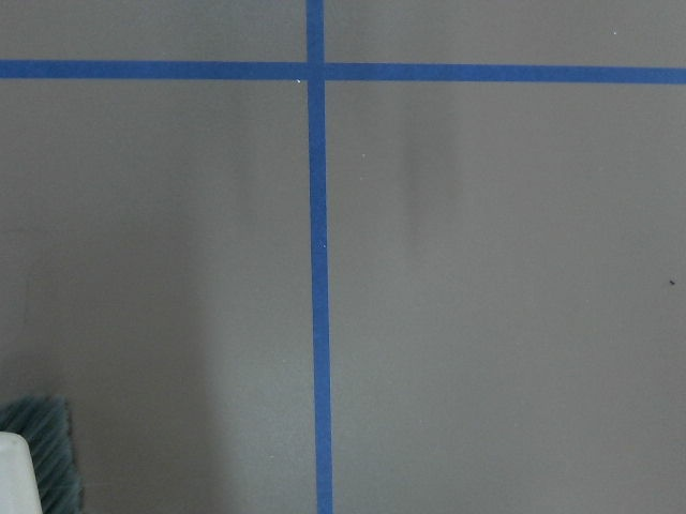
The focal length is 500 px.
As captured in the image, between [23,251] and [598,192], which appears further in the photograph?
[598,192]

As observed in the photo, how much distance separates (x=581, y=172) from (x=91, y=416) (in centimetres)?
33.3

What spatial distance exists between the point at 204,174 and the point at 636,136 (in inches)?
10.53

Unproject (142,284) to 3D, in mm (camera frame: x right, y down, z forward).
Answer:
(-118, 17, 289)

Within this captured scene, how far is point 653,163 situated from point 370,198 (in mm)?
183

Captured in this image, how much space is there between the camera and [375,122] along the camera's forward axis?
29.4 cm

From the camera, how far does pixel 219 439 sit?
302mm

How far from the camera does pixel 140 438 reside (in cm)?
29.7

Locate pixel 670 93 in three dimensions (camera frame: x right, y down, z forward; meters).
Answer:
(0.206, -0.102, 0.311)

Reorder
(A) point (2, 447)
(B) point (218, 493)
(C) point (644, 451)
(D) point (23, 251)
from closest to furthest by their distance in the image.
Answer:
(A) point (2, 447) → (D) point (23, 251) → (B) point (218, 493) → (C) point (644, 451)

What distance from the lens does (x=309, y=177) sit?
293 mm

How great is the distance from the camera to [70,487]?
29.2cm

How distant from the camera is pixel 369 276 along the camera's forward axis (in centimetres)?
30.2

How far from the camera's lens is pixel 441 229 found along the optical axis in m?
0.30

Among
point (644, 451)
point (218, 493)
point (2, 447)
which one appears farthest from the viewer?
point (644, 451)

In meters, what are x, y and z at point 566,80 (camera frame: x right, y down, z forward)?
(0.136, -0.107, 0.303)

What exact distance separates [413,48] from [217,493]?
0.29 meters

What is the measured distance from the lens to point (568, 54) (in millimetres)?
302

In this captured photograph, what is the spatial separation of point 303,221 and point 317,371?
92 millimetres

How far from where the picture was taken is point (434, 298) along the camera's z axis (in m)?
0.31

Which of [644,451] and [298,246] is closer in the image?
[298,246]

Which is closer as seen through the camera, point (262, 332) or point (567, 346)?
point (262, 332)

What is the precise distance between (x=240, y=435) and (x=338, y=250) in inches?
5.05
